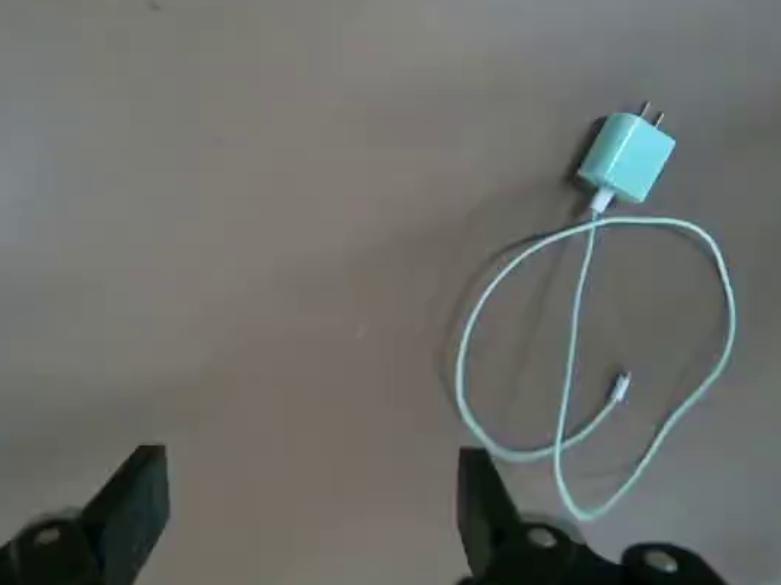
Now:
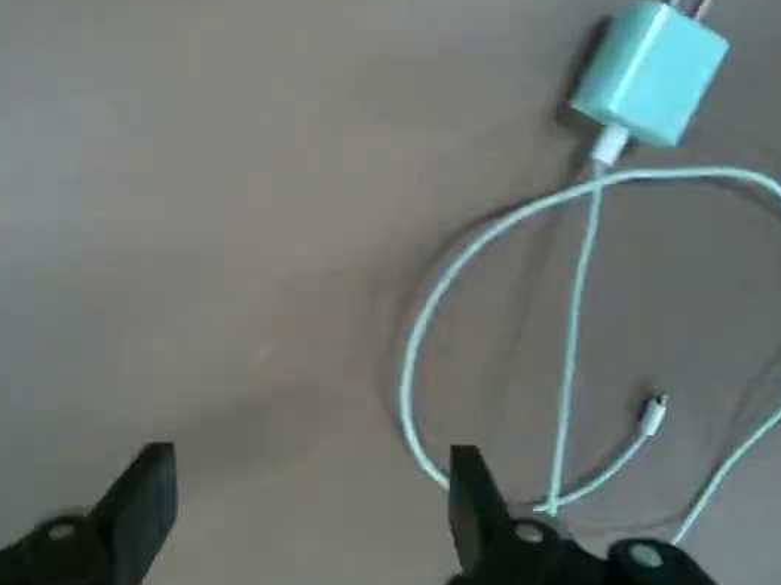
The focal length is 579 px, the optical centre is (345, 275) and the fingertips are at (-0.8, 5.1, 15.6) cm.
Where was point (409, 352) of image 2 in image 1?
[463, 337]
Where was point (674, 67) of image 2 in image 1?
[643, 154]
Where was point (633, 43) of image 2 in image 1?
[617, 138]
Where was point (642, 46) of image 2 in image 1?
[623, 140]
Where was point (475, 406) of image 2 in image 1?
[504, 379]
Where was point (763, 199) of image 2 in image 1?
[695, 240]
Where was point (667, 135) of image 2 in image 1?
[637, 196]
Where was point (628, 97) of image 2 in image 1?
[614, 170]
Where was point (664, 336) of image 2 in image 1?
[630, 330]
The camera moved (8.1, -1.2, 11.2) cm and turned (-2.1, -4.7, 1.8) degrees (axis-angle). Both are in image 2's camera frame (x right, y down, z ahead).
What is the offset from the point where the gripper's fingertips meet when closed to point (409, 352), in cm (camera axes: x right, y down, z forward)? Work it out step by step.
Same point in image 1: (463, 337)
Lens distortion: small
With the camera's turn undone = (463, 337) rotated by (2.1, 4.7, -1.8) degrees = (515, 312)
Shift in x = 515 - 409 = 106 px
Pixels from centre = 515 - 345 = 170 px
Depth = (focal length * move right - pixels from centre * move ahead) / shift = (579 * 8.1 - 170 * 11.2) / 106 = (4689.9 - 1904) / 106 = 2785.9 / 106 = 26.3 cm
Right of the camera = (x - centre x) * depth / focal length = (409 - 345) * 26.3 / 579 = 2.9 cm
Down from the camera = (y - centre y) * depth / focal length = (352 - 275) * 26.3 / 579 = 3.5 cm
Offset = (right, down, depth) - fingertips = (2.9, 3.5, 26.3) - (-0.8, 5.1, 15.6) = (3.7, -1.6, 10.7) cm
Would the fingertips close on that exact spot? no
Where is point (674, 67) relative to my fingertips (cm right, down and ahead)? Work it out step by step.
Same point in image 1: (643, 154)
Lens distortion: small
With the camera's turn undone = (643, 154) rotated by (2.1, 4.7, -1.8) degrees = (704, 115)
Shift in y = 115 - 67 = 48 px
Pixels from centre = 115 - 275 = -160 px
Depth = (focal length * move down - pixels from centre * move ahead) / shift = (579 * (-1.2) - (-160) * 11.2) / 48 = (-694.8 - (-1792)) / 48 = 1097.2 / 48 = 22.9 cm
Right of the camera ~ 13.2 cm
Down from the camera ~ -8.3 cm
Offset = (right, down, depth) - fingertips = (13.2, -8.3, 22.9) - (-0.8, 5.1, 15.6) = (14.0, -13.4, 7.3) cm
Would the fingertips close on that exact spot? no
